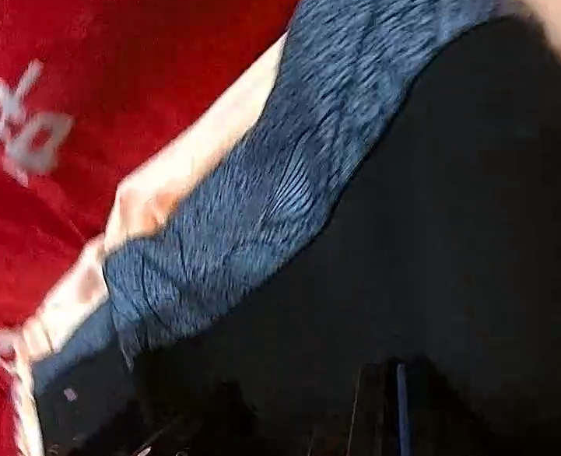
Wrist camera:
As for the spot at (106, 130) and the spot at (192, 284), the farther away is the spot at (106, 130).
